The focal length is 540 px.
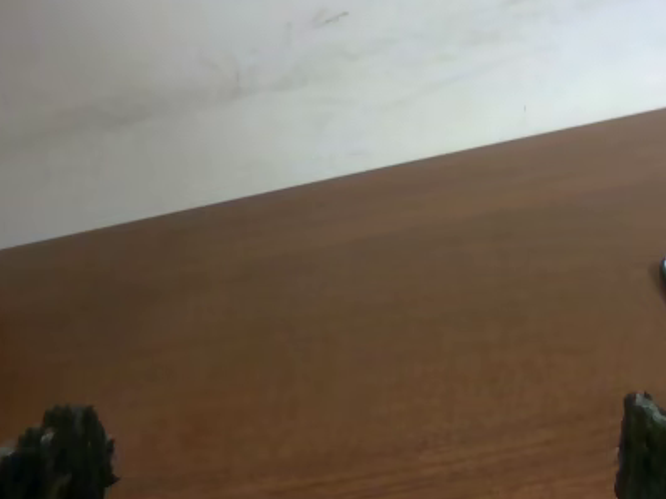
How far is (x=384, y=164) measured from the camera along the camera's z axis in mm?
629

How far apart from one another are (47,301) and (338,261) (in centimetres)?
30.2

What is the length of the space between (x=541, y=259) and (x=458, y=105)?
0.250 meters

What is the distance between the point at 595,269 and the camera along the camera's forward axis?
14.74 inches

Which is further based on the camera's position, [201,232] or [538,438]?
[201,232]

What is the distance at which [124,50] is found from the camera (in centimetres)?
58.5

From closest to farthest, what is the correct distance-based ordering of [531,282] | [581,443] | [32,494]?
[32,494]
[581,443]
[531,282]

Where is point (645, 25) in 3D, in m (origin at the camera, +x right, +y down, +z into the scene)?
(0.320, -0.229, 0.529)

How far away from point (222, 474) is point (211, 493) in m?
0.011

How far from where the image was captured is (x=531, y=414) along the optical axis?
0.288m

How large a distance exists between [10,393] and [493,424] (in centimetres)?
36.9

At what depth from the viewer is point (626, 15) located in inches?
20.72

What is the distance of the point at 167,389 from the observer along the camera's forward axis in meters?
0.391

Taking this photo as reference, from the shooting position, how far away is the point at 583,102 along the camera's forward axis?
574mm

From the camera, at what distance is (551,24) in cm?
53.7

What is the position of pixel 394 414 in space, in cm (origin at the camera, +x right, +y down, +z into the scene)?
(3.6, 9.6, 31.5)

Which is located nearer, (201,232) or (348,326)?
(348,326)

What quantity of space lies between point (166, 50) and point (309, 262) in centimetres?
28.9

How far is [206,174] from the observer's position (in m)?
0.651

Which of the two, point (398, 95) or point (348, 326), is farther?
point (398, 95)

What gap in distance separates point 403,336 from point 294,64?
0.342m

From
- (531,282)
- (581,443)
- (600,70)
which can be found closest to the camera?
(581,443)

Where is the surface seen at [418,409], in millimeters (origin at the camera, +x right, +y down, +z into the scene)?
(49, 93, 312)
